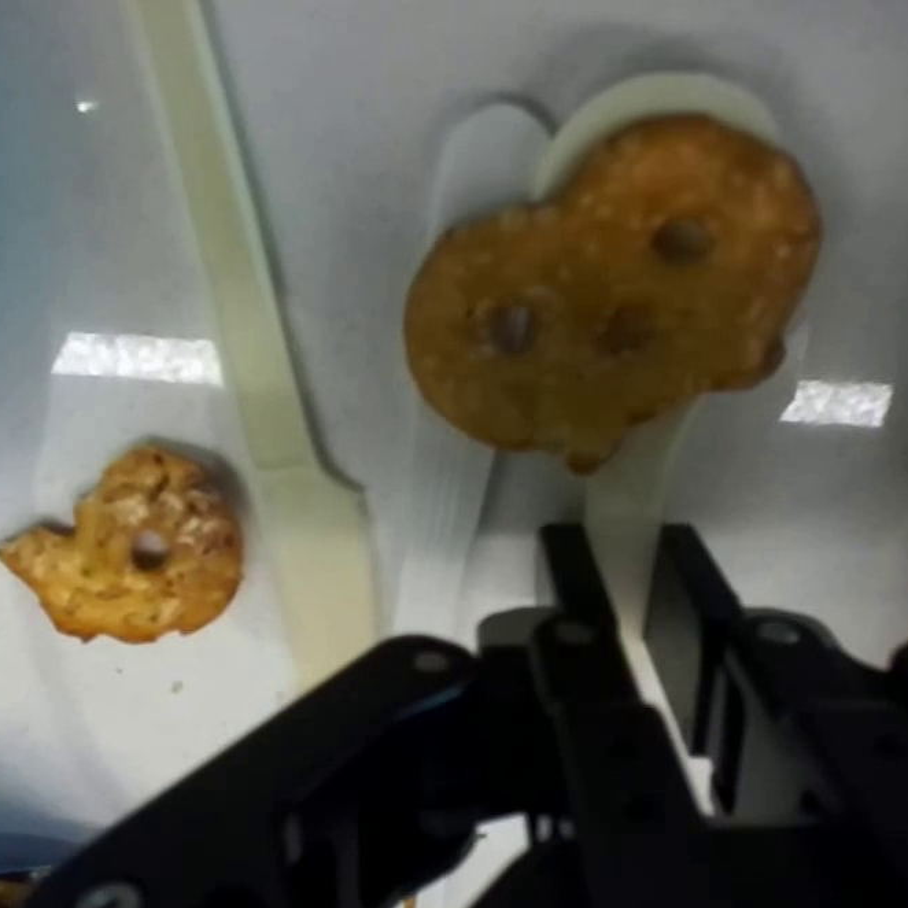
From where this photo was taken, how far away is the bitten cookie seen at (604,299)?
0.145 metres
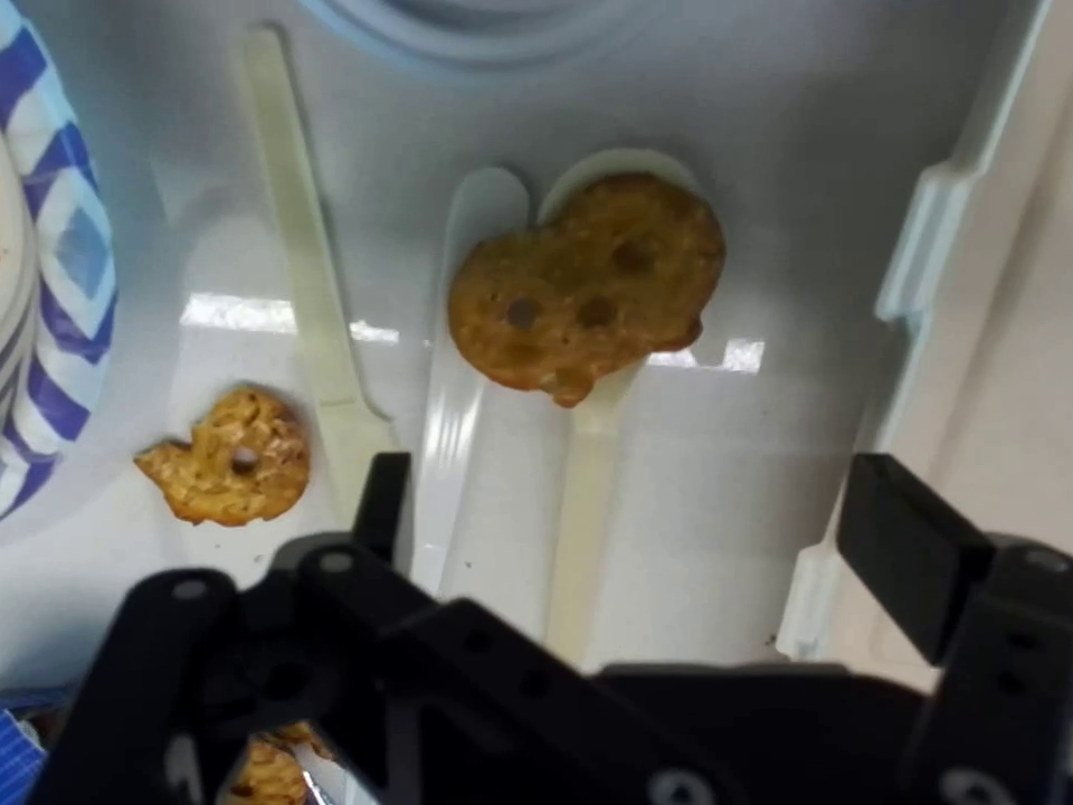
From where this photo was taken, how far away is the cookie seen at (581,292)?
0.179 metres
